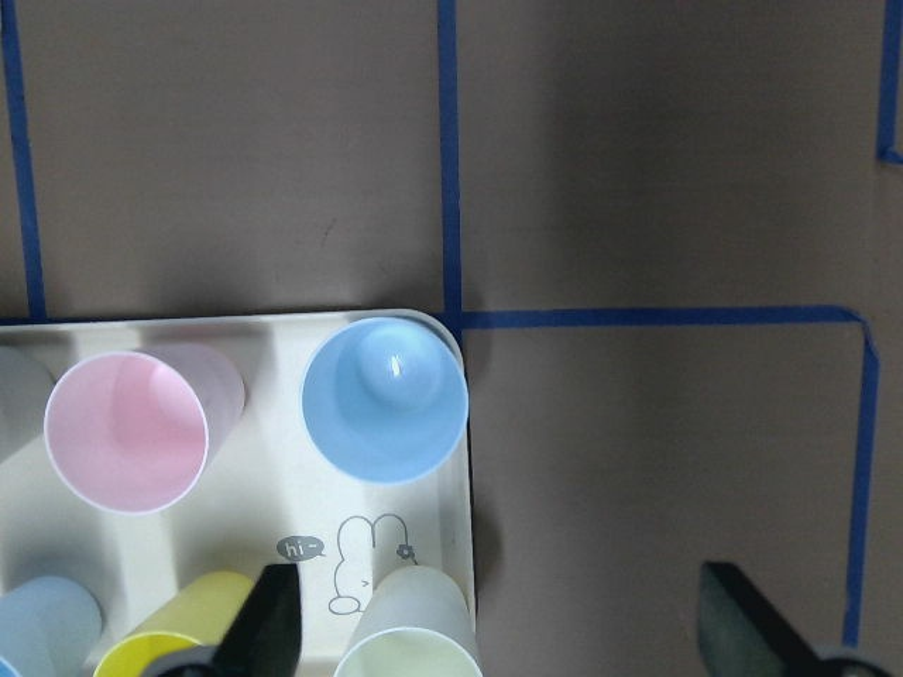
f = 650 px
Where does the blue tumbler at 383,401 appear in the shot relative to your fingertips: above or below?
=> In the shot, the blue tumbler at 383,401 is above the fingertips.
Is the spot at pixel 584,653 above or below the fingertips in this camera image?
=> The spot at pixel 584,653 appears below the fingertips in the camera image.
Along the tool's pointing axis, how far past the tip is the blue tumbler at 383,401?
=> Approx. 0.220 metres.
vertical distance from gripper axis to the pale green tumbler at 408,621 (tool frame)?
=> It's 0.098 metres down.
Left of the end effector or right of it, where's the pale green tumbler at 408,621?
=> left
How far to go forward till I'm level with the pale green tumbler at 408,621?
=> Close to 0.152 metres.
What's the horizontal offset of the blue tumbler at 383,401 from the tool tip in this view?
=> Around 0.056 metres to the left.
